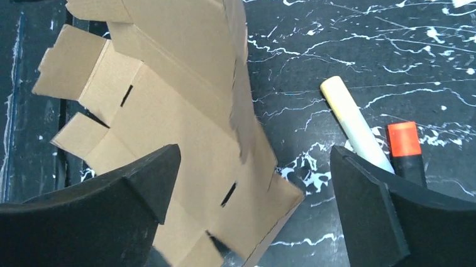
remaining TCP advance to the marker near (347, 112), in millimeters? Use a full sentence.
Looking down the gripper's axis, the fingertips are behind the marker near (347, 112) by 100 millimeters.
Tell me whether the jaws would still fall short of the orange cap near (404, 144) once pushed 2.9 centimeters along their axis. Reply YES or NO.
YES
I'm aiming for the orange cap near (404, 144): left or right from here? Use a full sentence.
From the hand's current position, the orange cap near (404, 144) is to the right.
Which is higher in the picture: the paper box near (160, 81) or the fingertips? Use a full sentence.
In the picture, the paper box near (160, 81) appears higher than the fingertips.
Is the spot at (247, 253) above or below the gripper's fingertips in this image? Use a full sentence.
The spot at (247, 253) appears below the gripper's fingertips in the image.
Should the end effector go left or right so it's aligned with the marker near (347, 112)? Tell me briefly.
The marker near (347, 112) lies to the gripper's right.
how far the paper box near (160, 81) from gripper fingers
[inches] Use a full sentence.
The gap from the gripper tips to the paper box near (160, 81) is around 7 inches.
